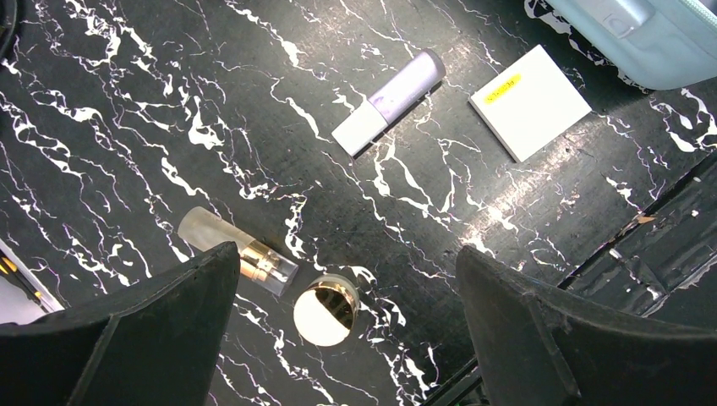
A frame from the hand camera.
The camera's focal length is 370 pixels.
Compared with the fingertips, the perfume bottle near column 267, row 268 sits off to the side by 7.8 cm to the left.
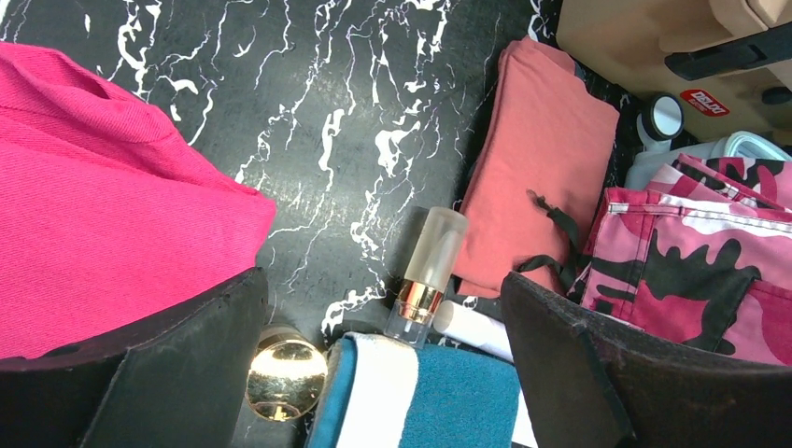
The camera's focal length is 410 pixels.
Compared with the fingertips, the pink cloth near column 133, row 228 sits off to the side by 14.7 cm to the left.
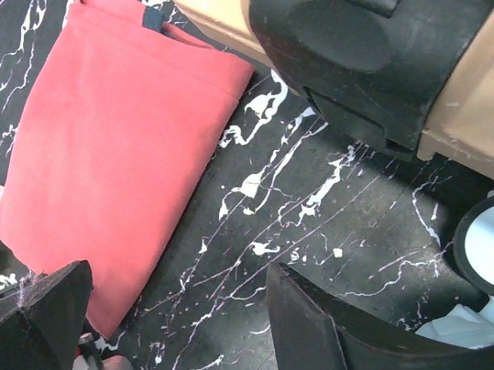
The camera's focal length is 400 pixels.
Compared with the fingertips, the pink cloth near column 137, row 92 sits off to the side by 3.7 cm to the left.
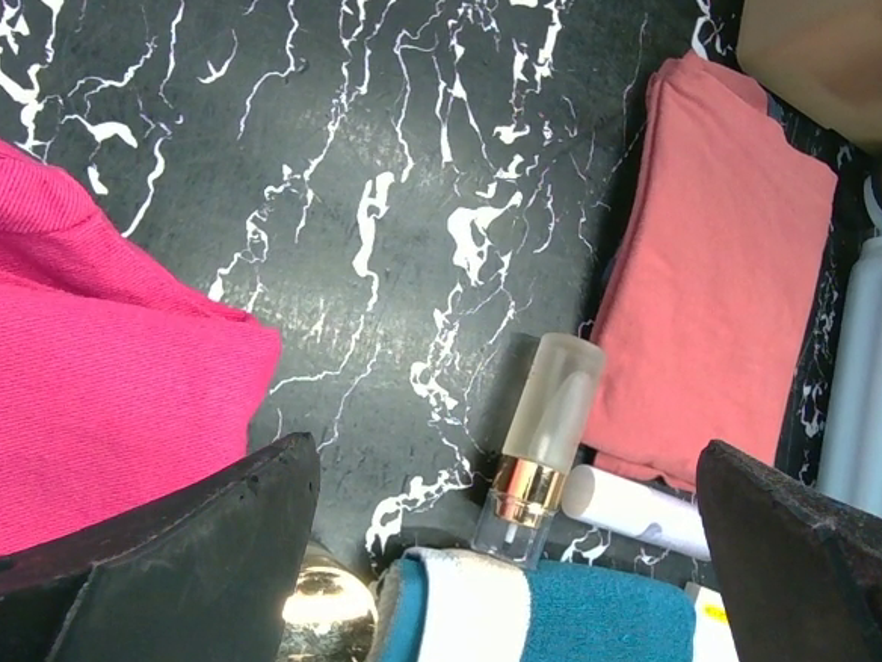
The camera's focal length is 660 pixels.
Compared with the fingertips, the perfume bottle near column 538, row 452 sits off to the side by 1.4 cm to the right.
